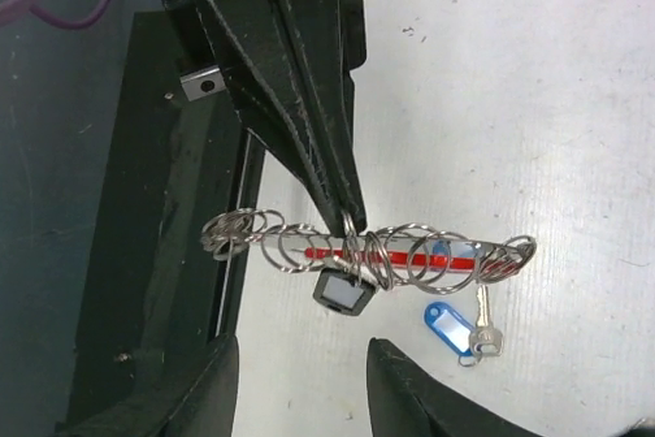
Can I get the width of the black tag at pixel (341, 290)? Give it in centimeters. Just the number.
2.0

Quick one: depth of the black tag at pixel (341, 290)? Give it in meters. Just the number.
0.189

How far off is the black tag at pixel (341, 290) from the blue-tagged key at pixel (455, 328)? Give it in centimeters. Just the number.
21.7

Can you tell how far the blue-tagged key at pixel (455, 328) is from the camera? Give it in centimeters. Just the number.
38.1

